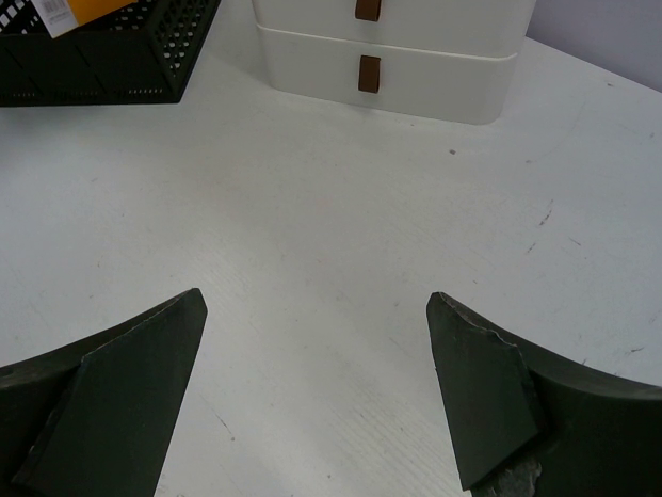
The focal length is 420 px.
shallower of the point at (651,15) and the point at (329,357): point at (329,357)
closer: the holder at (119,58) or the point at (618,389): point at (618,389)
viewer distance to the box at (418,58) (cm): 39.9
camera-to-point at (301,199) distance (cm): 40.6
